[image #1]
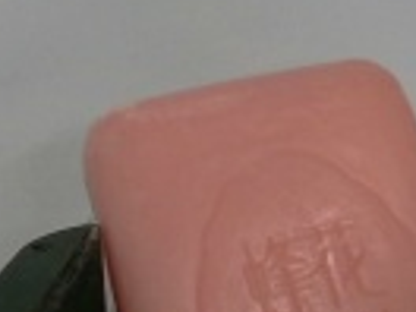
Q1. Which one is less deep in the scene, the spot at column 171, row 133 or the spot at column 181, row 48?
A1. the spot at column 171, row 133

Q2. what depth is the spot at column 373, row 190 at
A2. around 9.7 cm

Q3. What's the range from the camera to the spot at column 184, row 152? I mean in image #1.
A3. around 10.0 cm

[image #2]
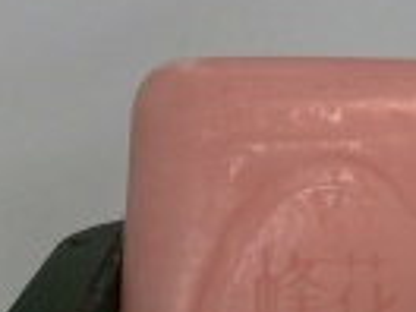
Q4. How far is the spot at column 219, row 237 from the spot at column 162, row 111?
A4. around 1.8 cm

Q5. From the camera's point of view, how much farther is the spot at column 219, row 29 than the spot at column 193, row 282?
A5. around 17.2 cm

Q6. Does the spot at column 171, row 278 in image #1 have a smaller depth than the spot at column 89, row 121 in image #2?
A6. yes

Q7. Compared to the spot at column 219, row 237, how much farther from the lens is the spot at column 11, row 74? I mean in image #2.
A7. around 15.9 cm

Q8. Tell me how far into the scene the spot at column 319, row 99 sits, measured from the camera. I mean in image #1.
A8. around 10.6 cm

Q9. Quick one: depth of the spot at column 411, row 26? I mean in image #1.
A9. around 14.8 cm

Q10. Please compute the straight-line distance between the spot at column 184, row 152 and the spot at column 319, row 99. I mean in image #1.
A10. around 2.3 cm

